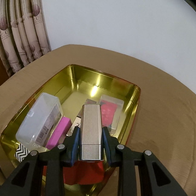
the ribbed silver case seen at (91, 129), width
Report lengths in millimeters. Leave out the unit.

25

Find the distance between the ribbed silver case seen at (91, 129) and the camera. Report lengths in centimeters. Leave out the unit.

11

